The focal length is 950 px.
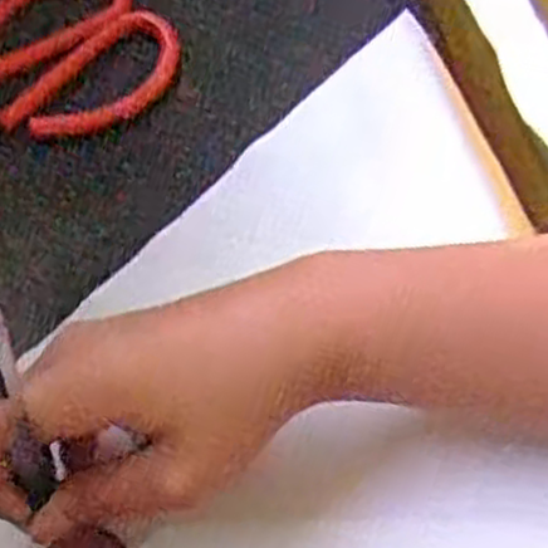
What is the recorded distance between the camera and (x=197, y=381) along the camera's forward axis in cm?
30.4

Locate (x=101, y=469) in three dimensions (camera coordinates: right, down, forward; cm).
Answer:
(-5.5, 6.2, 29.4)

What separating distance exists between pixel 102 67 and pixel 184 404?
0.711ft

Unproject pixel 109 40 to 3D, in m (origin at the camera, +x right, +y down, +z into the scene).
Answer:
(-0.079, -0.110, 0.464)

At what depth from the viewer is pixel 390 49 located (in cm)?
46.2

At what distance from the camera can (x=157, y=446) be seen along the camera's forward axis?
298 millimetres

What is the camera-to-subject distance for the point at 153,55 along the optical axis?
46.2 cm

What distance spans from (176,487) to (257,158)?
0.620 ft

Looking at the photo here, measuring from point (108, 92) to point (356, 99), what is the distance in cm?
11.5

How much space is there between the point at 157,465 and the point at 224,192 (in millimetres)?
168

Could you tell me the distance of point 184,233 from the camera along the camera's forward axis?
0.42m

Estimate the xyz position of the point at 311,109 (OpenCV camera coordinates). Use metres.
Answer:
(0.016, -0.074, 0.455)

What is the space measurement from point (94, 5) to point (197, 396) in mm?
255

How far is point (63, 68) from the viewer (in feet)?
1.50

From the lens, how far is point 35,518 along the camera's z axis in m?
0.30

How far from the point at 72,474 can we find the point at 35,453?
0.045 feet

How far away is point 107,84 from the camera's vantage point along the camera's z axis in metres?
0.46

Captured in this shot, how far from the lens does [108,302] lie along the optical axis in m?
0.40
